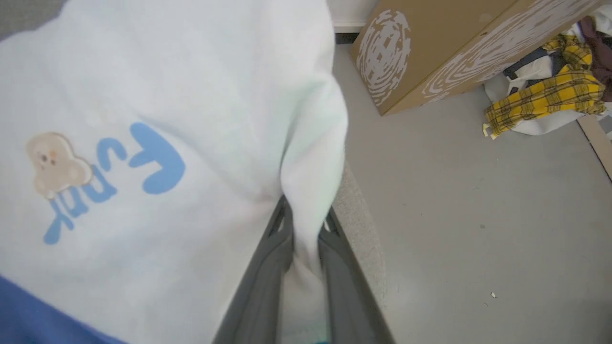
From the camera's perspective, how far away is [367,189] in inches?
22.19

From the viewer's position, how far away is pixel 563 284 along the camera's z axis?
0.646m

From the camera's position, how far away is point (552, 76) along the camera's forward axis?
1.967 ft

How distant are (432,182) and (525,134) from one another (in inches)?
19.16

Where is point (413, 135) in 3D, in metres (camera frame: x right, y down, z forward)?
(0.303, -0.098, 0.651)

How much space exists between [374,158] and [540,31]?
1.524 feet

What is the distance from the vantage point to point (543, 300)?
0.612 metres

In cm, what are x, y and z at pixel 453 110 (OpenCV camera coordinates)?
(46.6, -18.9, 72.5)

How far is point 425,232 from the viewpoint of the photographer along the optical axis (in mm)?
569

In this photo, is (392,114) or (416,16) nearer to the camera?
(416,16)

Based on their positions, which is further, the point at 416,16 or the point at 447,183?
the point at 447,183

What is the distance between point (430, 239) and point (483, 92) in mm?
584

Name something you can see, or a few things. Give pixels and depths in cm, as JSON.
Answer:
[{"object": "grey floor", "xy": [478, 215], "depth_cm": 62.9}]

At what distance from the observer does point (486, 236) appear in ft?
2.023

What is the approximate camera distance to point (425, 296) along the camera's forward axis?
522 mm

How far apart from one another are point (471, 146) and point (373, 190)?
38.2 cm

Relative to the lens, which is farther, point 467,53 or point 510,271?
point 510,271

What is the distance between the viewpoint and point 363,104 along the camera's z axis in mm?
641
